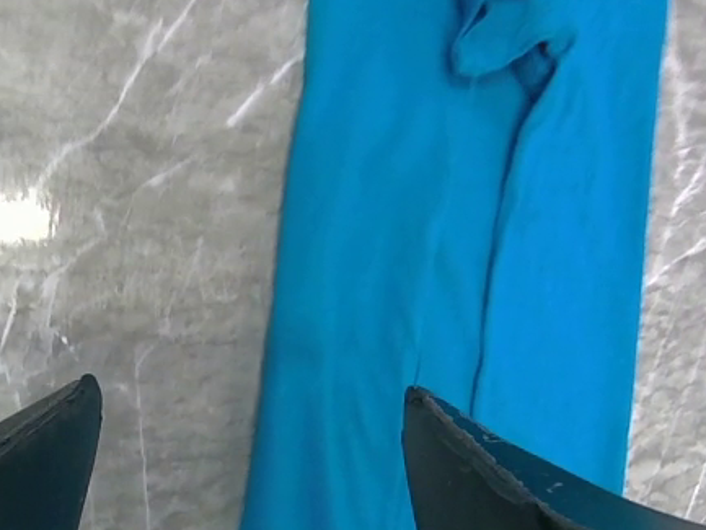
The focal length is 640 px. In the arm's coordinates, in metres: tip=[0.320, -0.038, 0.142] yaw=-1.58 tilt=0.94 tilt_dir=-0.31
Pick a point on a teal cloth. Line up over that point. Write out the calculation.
Teal cloth: at (463, 227)
Spot straight below the gripper: (145, 361)
Gap right in the image ≈ 0.158 m
Gap up in the image ≈ 0.066 m
Image right, in the arm's axes = (cos(yaw), sin(yaw)) = (cos(-1.58), sin(-1.58)) = (-0.009, -1.000)
Image up, in the arm's axes = (-sin(yaw), cos(yaw)) = (1.000, -0.009)
Move = gap right × image right + gap up × image up = 0.158 × (-0.009, -1.000) + 0.066 × (1.000, -0.009) = (0.065, -0.159) m
New position = tip + move = (0.320, -0.038) + (0.065, -0.159) = (0.385, -0.197) m
Distance to move = √(0.065² + (-0.159)²) = 0.172 m
Lined up before moving (within 0.02 m)? 0.172 ≥ 0.02, so no
